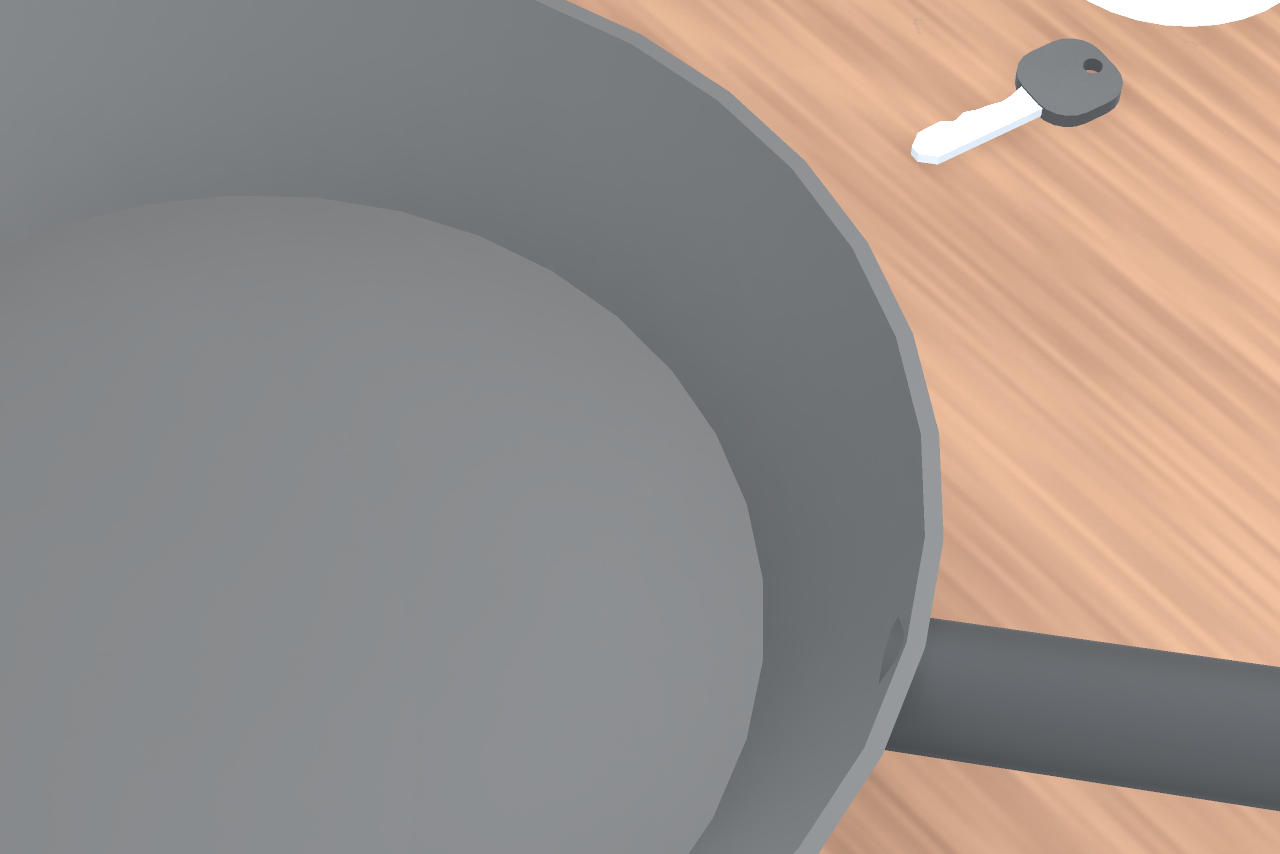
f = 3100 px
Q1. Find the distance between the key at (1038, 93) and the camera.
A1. 61.0 cm

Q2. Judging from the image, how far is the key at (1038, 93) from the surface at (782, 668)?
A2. 14.9 cm

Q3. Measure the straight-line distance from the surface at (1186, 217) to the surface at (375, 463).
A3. 16.5 cm

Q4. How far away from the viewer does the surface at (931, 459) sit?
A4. 50.5 cm

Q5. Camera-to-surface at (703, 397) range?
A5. 56.0 cm

